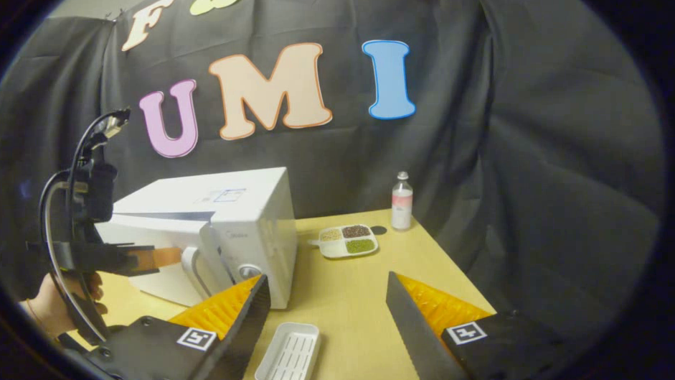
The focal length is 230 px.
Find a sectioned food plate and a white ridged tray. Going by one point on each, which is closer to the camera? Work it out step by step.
Sectioned food plate: pixel (348, 241), depth ≈ 61.8 cm
White ridged tray: pixel (288, 355), depth ≈ 27.0 cm
Comparison: 27.0 < 61.8
Closer to the camera: white ridged tray
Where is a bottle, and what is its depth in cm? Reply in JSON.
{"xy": [402, 201], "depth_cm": 62.1}
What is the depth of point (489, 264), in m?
0.73
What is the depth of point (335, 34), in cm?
58.2
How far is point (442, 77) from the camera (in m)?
0.62
